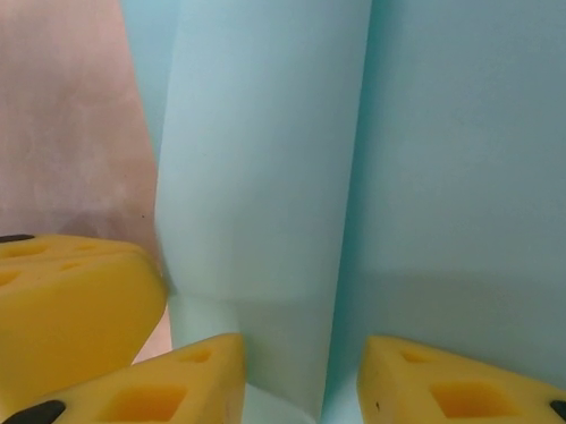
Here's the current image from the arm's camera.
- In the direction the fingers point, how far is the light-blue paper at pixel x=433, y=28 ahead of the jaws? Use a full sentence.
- Projected onto the approach axis, the distance from the fingertips to the light-blue paper comes to 0.010 metres.
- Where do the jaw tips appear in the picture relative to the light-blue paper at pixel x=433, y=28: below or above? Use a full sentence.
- In the picture, the jaw tips are below the light-blue paper at pixel x=433, y=28.
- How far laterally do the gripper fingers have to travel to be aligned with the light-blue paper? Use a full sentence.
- The side-to-side move that centers the gripper on the light-blue paper is 0.021 metres to the right.
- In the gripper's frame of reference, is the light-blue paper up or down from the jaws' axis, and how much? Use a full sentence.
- The TCP, moving up or down in the tool frame to center on the light-blue paper, needs to go 0.064 metres up.
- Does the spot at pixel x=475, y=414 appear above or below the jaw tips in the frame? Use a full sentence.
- The spot at pixel x=475, y=414 appears below the jaw tips in the frame.
